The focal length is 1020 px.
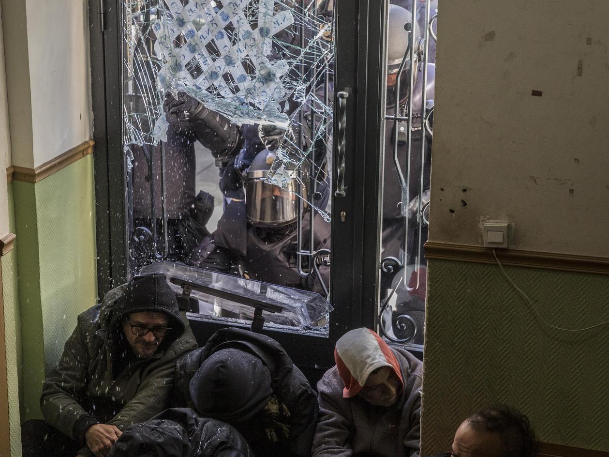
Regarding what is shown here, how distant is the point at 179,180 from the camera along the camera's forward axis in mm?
4042

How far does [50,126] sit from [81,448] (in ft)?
3.93

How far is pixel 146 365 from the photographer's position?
12.3 ft

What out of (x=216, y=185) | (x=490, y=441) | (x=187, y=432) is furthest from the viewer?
(x=216, y=185)

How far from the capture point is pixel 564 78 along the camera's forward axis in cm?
275

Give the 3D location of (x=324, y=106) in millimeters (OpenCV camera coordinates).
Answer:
(74, -449, 3788)

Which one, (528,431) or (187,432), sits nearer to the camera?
(528,431)

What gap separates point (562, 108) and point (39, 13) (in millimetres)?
1918

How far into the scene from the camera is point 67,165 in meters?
3.91

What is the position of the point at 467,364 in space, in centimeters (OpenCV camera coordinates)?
(48, 40, 303)

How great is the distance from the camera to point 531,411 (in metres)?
3.01

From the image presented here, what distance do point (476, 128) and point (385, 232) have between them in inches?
40.8

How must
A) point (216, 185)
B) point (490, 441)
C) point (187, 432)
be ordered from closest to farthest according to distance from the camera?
point (490, 441) → point (187, 432) → point (216, 185)

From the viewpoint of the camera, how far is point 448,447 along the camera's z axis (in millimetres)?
3113

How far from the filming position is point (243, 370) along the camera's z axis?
3495mm

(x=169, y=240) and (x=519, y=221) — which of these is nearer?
(x=519, y=221)

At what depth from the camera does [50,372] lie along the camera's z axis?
3.85 meters

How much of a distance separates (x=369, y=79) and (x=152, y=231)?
1.11m

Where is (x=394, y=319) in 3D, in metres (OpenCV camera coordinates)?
(0.35, 0.35, 3.91)

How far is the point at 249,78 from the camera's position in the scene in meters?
3.83

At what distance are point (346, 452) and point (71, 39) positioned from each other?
186 cm

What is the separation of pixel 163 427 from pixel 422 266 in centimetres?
119
